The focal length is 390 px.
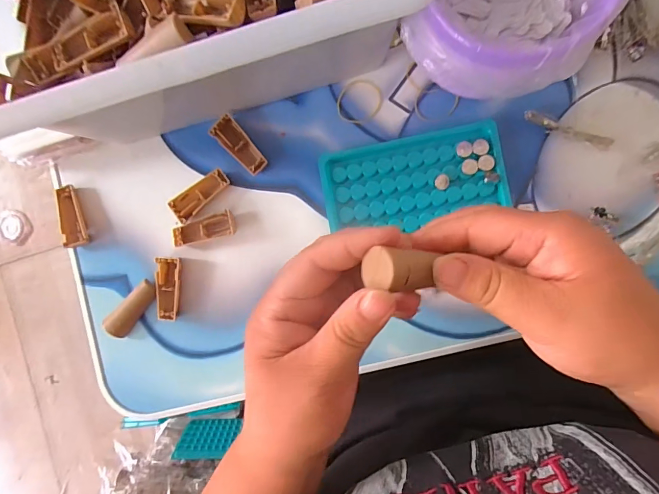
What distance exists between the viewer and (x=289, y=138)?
306 millimetres

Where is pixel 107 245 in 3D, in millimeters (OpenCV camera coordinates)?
(-184, -2, 325)

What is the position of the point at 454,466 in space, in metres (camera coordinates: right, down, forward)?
(0.064, 0.113, 0.199)

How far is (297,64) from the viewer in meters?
0.295

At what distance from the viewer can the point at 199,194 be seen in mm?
305

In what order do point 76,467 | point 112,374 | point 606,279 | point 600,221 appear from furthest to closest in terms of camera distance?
point 76,467 > point 112,374 > point 600,221 > point 606,279

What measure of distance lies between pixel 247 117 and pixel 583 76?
248 millimetres

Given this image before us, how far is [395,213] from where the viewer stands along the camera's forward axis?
0.959 ft

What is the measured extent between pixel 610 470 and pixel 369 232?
146 millimetres

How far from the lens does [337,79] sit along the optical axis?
0.303m

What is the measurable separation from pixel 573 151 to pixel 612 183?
38mm

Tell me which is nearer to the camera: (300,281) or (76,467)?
(300,281)

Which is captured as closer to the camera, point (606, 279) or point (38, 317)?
point (606, 279)

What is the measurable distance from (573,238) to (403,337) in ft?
0.522

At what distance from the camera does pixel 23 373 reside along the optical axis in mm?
916

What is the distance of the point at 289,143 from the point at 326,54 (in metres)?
0.070

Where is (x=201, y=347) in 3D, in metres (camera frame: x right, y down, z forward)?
(-0.102, 0.080, 0.312)

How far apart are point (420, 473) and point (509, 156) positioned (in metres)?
0.217

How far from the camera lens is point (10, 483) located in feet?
3.060

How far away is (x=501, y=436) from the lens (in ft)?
0.695

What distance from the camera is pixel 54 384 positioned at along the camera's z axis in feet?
2.941

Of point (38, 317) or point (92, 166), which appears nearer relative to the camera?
point (92, 166)

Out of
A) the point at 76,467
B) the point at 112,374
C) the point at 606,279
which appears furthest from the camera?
the point at 76,467
